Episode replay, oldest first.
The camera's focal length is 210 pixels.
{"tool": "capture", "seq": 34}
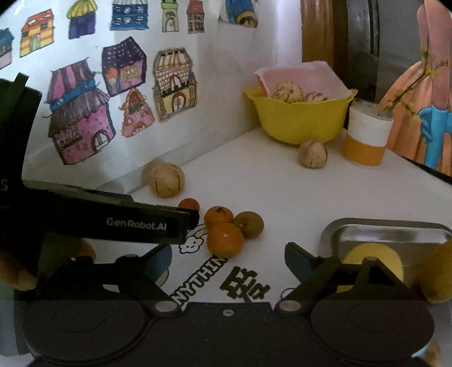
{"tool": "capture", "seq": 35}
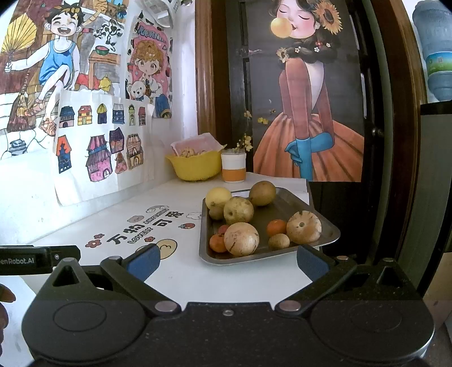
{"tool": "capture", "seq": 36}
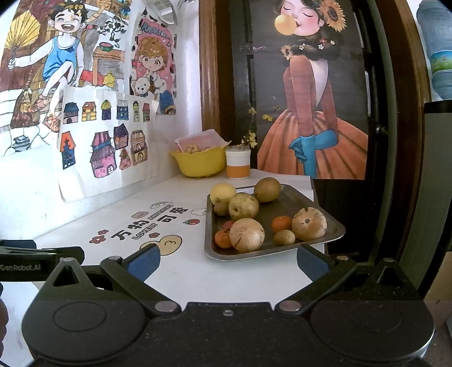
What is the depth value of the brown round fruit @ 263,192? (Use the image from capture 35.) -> 43.3 centimetres
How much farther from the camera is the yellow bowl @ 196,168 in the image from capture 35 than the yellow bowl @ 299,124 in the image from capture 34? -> 36.1 centimetres
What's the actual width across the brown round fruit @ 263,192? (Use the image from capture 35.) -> 5.7 centimetres
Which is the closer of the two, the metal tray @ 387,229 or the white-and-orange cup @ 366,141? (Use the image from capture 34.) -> The metal tray
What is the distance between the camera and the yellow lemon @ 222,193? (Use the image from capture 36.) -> 42.3 centimetres
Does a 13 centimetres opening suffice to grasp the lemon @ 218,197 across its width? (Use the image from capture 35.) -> Yes
